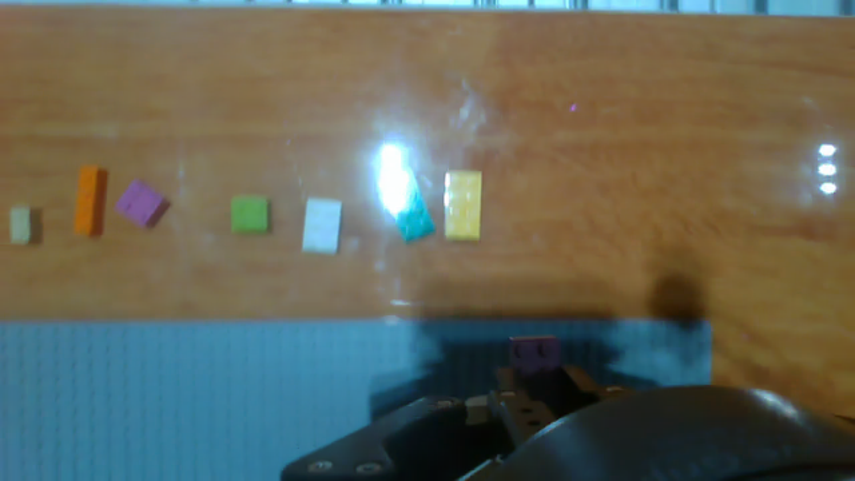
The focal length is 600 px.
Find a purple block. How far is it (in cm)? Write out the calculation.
Position in the image: (140, 205)
Edges: (131, 219), (152, 190)
Size in pixels = √((152 - 131)² + (219 - 190)²) = 36 px
Real size ≈ 1.6 cm
Distance from the camera = focal length · real size / size in pixels = 600 · 1.6 / 36 = 26.7 cm
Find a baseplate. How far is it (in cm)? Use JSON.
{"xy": [140, 401], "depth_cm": 28.8}
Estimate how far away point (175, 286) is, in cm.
28.9
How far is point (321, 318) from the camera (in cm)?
29.2
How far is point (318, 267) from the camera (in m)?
0.29
